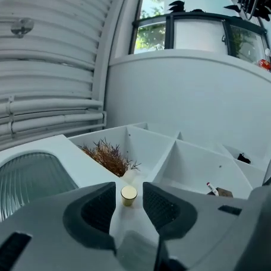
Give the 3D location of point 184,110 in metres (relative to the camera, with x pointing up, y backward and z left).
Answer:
(0.232, -0.784, -0.462)

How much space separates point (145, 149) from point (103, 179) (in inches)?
17.74

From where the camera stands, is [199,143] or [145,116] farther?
[145,116]

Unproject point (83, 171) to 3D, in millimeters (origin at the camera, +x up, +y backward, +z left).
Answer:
(-60, -129, 86)

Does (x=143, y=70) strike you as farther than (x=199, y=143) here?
Yes

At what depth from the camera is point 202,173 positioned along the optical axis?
40.0cm

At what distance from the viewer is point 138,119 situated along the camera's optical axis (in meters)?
1.07

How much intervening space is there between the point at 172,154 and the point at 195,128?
482 mm

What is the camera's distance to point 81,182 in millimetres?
115

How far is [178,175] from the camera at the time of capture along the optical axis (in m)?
0.47

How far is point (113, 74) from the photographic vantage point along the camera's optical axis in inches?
45.46

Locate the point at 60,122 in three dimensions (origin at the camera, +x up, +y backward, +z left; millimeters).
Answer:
(131, -686, 706)

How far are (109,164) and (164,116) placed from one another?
786 millimetres

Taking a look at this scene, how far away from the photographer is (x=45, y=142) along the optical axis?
168 millimetres

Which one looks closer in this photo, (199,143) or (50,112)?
(199,143)

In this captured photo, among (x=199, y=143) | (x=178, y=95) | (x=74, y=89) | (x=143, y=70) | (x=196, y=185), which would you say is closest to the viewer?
(x=196, y=185)

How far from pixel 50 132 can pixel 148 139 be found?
0.90 metres

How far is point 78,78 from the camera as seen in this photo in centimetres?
102.9

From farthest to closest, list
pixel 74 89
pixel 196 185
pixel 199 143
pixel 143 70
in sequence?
pixel 74 89 → pixel 143 70 → pixel 199 143 → pixel 196 185

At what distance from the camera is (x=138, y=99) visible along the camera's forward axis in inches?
40.30

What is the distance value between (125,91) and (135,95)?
0.18 m

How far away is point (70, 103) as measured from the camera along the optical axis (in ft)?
2.35

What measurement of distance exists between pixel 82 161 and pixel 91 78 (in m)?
1.54
